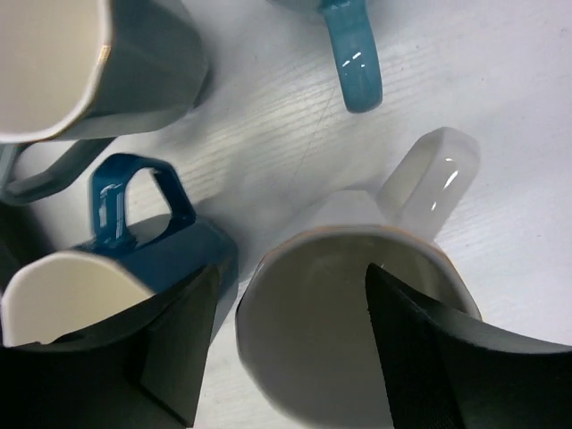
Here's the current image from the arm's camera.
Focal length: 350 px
- gripper advance to level with the grey-teal cup seen at (135, 72): 4 cm
- the dark blue mug seen at (144, 259) left/right of gripper: Left
- TCP lateral offset to the grey-teal cup seen at (135, 72): Left 6 cm
- the dark blue mug seen at (144, 259) depth from viewpoint: 14 cm
